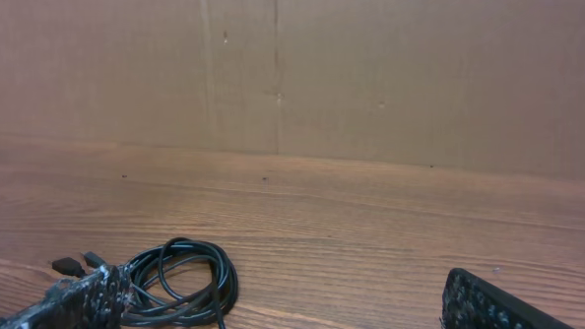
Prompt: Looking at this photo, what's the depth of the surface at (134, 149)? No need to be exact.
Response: 69 centimeters

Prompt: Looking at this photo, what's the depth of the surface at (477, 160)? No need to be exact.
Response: 58 centimeters

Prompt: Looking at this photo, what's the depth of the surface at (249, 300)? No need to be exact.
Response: 32 centimeters

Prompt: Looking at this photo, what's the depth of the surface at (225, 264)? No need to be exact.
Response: 33 centimeters

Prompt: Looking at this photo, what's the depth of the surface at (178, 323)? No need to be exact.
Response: 28 centimeters

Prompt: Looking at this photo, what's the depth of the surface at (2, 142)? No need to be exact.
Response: 74 centimeters

